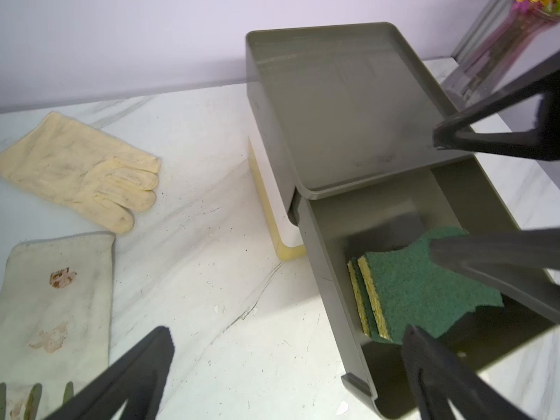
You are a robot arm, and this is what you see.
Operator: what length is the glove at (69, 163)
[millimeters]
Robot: About 257mm
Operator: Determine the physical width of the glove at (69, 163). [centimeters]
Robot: About 13.7cm
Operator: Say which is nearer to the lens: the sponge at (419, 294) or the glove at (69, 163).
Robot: The sponge
